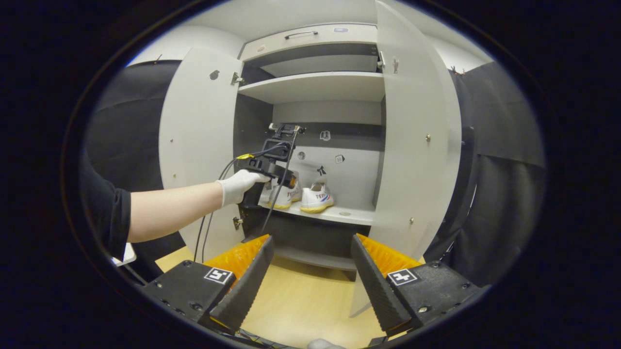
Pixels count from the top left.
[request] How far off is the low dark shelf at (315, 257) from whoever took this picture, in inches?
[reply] Approx. 18.7 inches.
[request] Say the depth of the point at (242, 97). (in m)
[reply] Approx. 0.460 metres.
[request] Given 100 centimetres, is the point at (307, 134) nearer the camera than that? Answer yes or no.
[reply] Yes.
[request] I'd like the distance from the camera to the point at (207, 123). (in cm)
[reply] Approx. 34.9 centimetres.
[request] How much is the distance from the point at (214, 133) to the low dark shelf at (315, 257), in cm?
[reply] Approx. 56.3 centimetres.
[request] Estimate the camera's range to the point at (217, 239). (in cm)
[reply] Approx. 41.5 centimetres.
